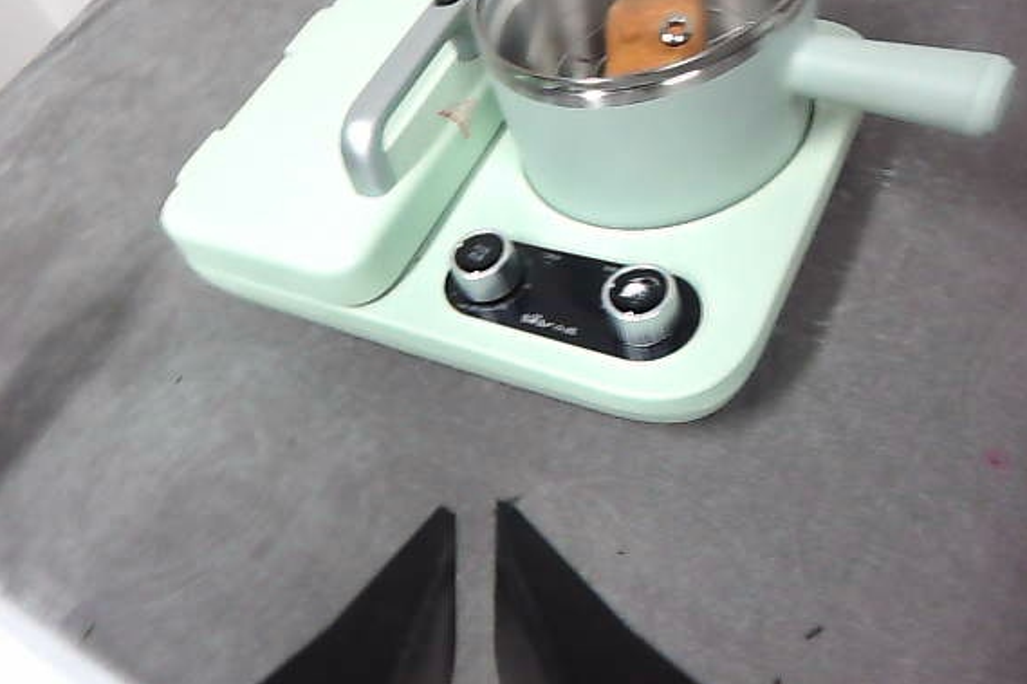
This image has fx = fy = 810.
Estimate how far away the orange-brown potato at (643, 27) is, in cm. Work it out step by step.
True span ≈ 4.4 cm
Edges: (606, 36), (706, 14)
Apparent span = √((706 - 606)² + (36 - 14)²) = 102 px
Distance from the camera = focal length · true span / apparent span = 810 · 4.4 / 102 = 34.9 cm
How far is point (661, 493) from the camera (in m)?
0.382
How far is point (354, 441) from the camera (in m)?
0.454
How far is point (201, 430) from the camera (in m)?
0.494
